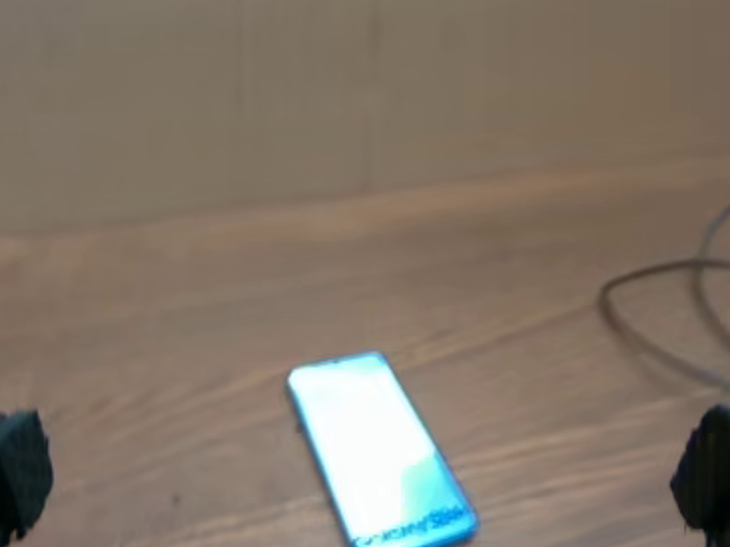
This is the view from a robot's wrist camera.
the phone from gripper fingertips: 31 centimeters
